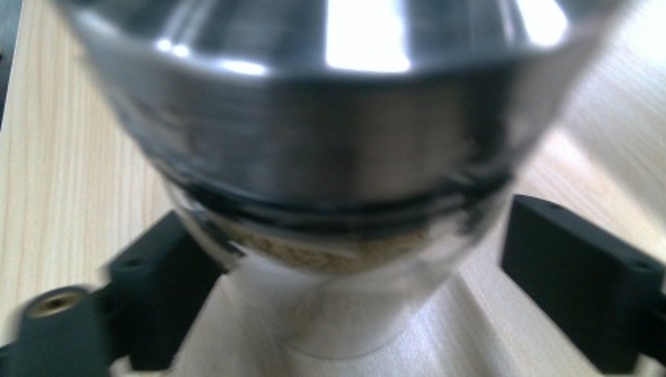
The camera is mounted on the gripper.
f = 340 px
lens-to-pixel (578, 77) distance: 18.9 cm.
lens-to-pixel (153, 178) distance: 14.3 cm.
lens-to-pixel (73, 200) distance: 14.5 cm.
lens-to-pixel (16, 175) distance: 14.8 cm.
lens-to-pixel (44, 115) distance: 16.7 cm.
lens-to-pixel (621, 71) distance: 19.6 cm.
